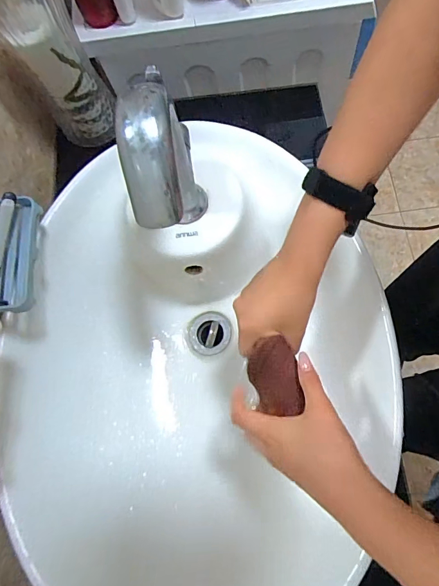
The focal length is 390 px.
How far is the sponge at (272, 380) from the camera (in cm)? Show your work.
Opposite edges: (266, 337), (283, 416)
True size ≈ 7.5 cm
Apparent size = √((283 − 266)² + (416 − 337)²) = 81 px
Distance = focal length × true size ÷ apparent size = 390 × 7.5 ÷ 81 = 36.1 cm
